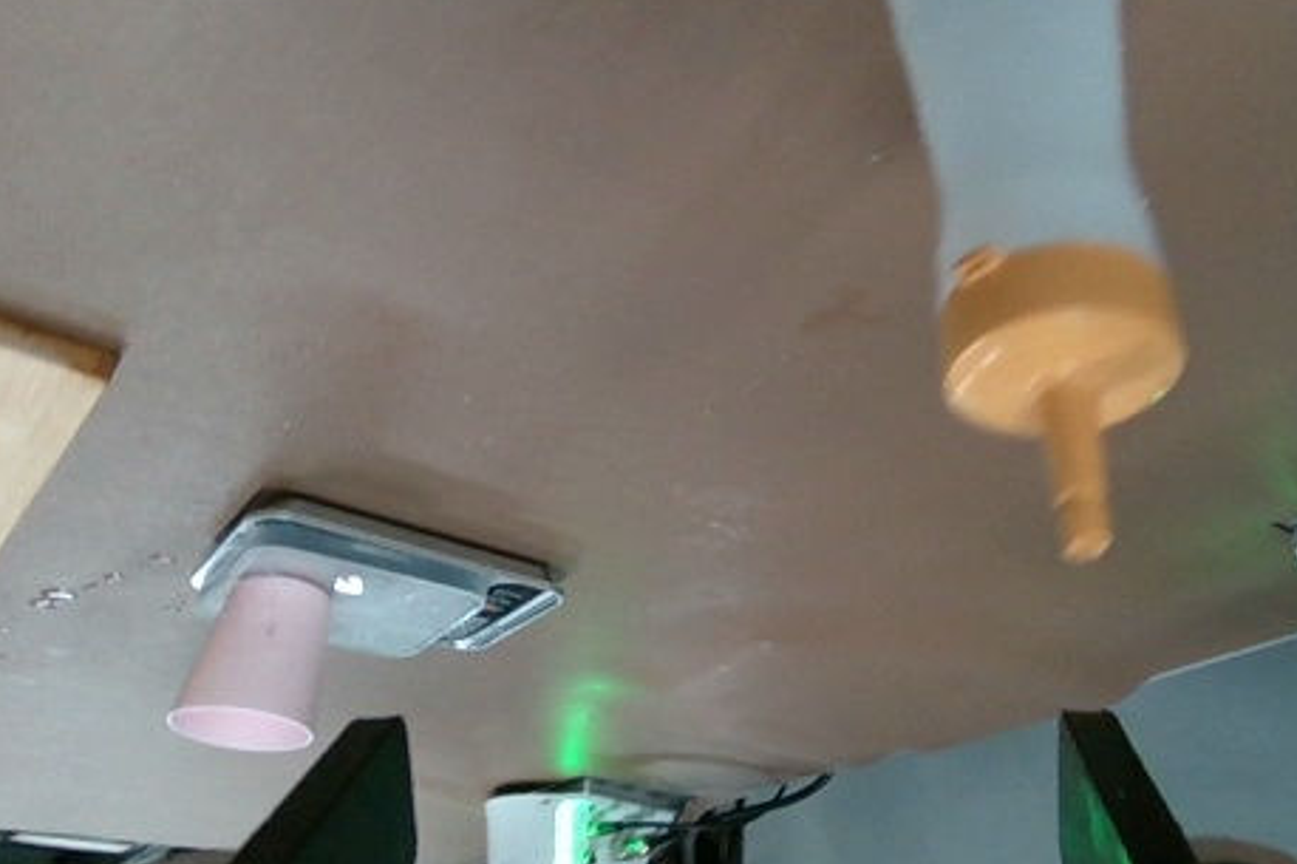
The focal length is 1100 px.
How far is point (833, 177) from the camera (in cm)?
42.3
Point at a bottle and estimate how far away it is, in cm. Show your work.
Position in the image: (1023, 154)
Edges: (939, 224), (1140, 190)
Span in pixels = sqrt((1140 - 939)^2 + (224 - 190)^2) = 204 px
Physical span ≈ 4.8 cm
Distance from the camera = focal length * physical span / span in pixels = 1100 * 4.8 / 204 = 25.9 cm
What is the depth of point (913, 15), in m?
0.30
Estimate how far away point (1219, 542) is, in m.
0.71
